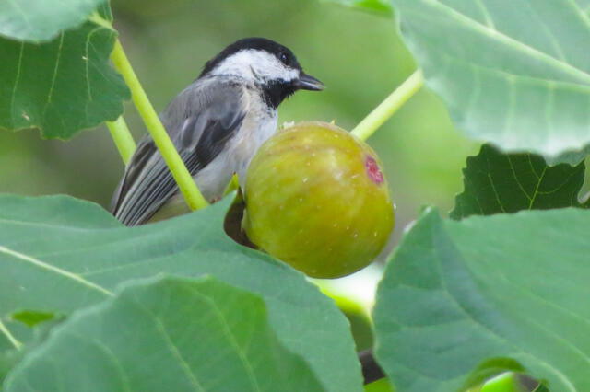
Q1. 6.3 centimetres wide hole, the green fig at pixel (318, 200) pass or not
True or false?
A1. True

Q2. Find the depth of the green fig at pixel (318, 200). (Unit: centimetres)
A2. 44.2 centimetres

